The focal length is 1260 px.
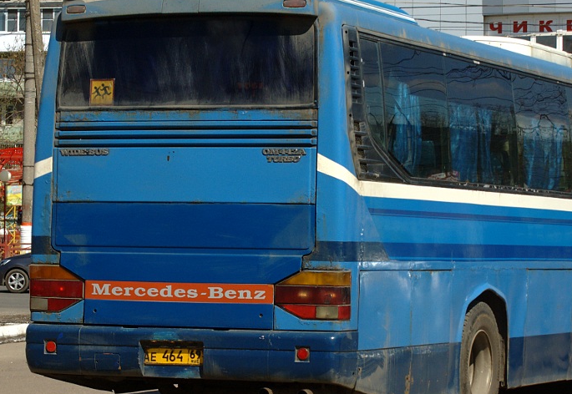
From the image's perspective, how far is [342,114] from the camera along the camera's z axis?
8847 mm

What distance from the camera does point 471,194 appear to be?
10368 mm

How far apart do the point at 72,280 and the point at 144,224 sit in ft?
2.42

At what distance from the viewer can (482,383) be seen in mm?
10715

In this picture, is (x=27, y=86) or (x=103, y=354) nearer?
(x=103, y=354)

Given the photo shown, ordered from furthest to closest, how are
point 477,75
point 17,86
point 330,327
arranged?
point 17,86
point 477,75
point 330,327

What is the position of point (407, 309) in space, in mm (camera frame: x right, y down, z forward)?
(909, 838, 9386)

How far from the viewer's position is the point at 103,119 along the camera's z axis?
9.50 meters

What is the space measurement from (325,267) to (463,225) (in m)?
1.91

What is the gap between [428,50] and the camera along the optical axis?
10.0 metres

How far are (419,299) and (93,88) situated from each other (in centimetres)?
294

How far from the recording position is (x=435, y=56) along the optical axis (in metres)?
10.1

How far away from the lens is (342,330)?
8.70 metres

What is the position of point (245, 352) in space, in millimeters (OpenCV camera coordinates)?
(-278, 1085, 8844)

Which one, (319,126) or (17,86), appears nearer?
(319,126)

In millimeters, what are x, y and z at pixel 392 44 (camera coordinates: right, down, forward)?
(811, -1167, 9598)

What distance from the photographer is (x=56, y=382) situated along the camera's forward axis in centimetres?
1423

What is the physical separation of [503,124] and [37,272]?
421 centimetres

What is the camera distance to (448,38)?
10.4 metres

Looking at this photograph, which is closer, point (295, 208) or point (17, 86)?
point (295, 208)

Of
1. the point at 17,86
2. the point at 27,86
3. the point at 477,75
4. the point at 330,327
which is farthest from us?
the point at 17,86

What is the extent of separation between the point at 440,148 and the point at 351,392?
7.19ft

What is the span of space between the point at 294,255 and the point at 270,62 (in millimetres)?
1417
